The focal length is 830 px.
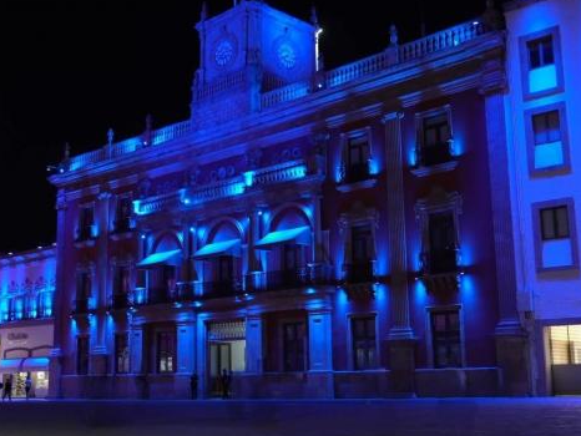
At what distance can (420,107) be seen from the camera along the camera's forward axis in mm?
33142

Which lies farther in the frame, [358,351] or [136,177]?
[136,177]

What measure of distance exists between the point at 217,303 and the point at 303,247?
5.35 meters

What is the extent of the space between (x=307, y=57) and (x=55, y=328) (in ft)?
68.4

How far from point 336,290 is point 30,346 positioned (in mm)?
25902

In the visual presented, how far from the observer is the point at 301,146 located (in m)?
37.1

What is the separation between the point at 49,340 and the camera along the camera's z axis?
5077 centimetres

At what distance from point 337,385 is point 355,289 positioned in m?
3.92

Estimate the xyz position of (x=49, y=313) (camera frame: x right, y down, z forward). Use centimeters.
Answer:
(-1493, 590, 5198)

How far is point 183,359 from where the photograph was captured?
1565 inches

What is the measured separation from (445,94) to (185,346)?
56.7ft

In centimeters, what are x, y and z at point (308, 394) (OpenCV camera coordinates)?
(74, 718, 3405)

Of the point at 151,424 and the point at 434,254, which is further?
the point at 434,254

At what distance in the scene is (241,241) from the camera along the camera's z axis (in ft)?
125

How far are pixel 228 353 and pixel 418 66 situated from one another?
1686cm

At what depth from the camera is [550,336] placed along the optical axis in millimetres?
28302

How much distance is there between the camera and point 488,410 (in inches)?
803

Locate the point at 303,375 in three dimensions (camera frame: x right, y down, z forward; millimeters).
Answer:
(542, 6493, 34420)

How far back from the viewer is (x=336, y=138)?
117 feet

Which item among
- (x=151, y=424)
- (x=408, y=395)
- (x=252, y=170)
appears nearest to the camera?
(x=151, y=424)

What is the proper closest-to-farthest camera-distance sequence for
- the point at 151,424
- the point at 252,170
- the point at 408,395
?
the point at 151,424 < the point at 408,395 < the point at 252,170

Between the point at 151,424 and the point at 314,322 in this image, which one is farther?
the point at 314,322

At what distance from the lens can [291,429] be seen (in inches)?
634
